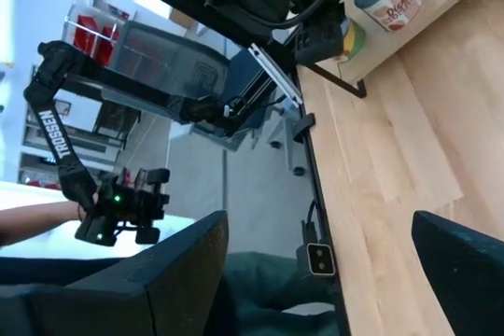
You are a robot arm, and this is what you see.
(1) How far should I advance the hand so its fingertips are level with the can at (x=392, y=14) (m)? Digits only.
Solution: 0.316
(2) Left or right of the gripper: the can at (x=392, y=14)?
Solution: right
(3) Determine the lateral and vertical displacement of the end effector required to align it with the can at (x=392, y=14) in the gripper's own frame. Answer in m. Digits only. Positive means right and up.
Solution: [0.107, 0.105]
